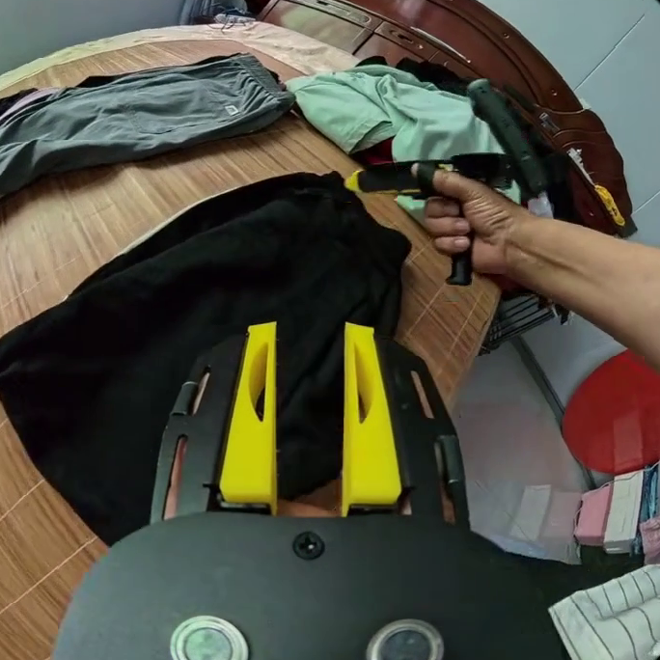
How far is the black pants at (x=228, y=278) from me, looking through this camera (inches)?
approx. 10.5 in
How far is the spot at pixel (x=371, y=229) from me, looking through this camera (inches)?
approx. 14.8 in
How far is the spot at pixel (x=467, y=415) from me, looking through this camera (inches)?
approx. 47.8 in
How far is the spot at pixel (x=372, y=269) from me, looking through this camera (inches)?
approx. 13.8 in
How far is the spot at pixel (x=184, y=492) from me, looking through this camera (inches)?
approx. 2.2 in
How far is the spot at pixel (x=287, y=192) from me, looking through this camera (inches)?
approx. 13.8 in
